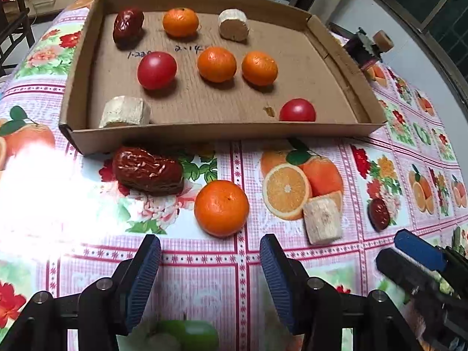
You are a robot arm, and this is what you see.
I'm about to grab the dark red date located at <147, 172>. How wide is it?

Roughly 2.3 cm.

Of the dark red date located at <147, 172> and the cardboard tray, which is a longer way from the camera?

The cardboard tray.

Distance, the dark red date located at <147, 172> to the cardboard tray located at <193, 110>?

Roughly 7.2 cm.

